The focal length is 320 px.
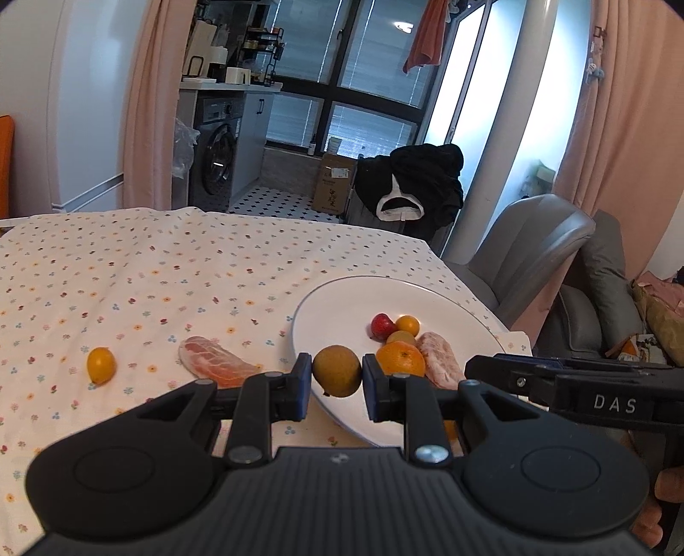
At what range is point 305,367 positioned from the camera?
13.0 cm

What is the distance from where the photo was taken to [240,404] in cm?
8.1

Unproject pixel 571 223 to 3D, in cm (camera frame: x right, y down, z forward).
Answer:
(74.4, -20.2, 80.5)

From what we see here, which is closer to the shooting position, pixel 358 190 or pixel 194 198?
pixel 358 190

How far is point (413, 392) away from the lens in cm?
8.9

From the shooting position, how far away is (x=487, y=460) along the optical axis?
53 millimetres

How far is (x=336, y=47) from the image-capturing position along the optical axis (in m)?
2.12

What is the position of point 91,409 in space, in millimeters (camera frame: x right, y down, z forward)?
(-177, 88, 163)

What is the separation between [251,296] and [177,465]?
10.76 inches

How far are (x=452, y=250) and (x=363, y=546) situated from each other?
1.38 meters

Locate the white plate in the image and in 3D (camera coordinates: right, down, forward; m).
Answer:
(342, 300), at (0.003, 0.013, 0.304)

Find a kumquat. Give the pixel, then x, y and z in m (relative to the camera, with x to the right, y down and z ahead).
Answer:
(101,364), at (-0.174, 0.057, 0.181)

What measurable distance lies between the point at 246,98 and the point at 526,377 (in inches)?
84.88

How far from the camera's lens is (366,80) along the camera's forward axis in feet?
7.39

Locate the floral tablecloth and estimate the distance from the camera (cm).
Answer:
(150,274), 30.0 cm

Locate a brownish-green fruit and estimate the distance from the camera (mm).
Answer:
(337,369), 137 mm

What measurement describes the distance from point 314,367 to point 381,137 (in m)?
2.77

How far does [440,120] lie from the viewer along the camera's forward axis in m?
1.94

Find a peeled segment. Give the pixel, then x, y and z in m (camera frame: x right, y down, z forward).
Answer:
[211, 362], at (-0.092, 0.055, 0.211)

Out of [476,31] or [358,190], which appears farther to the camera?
[476,31]

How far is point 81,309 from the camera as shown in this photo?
22.9 centimetres

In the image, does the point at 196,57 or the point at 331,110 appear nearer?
the point at 196,57
